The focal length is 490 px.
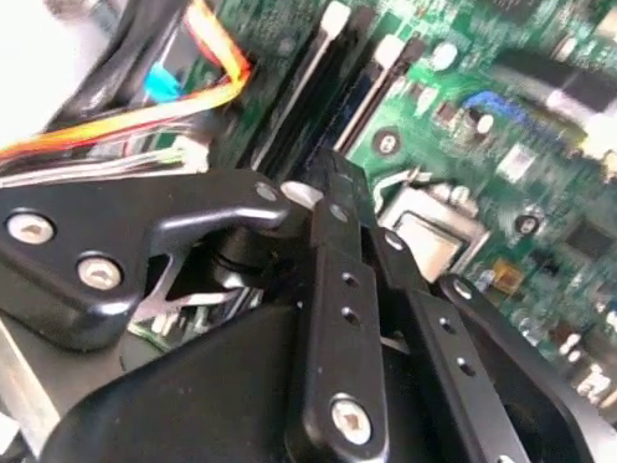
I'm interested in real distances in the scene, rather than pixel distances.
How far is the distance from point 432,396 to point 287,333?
2.6cm

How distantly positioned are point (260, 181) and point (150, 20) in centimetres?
4.8

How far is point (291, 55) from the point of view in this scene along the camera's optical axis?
0.178 meters

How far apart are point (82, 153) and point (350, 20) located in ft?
0.312

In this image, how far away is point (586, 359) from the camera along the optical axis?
254 millimetres

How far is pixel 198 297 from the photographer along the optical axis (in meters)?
0.112

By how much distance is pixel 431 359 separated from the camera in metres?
0.087

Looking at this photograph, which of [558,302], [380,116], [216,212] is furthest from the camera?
[558,302]

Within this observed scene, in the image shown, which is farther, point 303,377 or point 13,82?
point 13,82

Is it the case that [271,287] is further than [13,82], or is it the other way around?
[13,82]

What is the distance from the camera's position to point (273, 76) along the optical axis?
0.181 m

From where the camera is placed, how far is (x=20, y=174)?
0.140 meters

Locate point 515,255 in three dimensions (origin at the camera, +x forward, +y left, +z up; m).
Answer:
(0.226, -0.094, -0.011)

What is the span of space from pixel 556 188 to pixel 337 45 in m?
0.114

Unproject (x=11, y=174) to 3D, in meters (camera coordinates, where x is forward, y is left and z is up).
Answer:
(0.140, 0.086, 0.017)

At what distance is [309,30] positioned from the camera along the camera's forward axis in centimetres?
17.4

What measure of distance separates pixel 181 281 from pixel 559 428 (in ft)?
0.265

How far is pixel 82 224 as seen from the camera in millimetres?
80

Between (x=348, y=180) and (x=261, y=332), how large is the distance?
3.11 inches

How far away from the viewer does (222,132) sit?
0.189m

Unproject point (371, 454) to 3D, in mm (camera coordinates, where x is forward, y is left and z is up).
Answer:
(64, -8, -28)

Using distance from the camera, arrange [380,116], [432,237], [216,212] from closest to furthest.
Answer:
[216,212], [380,116], [432,237]

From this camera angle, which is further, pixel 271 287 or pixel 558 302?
pixel 558 302
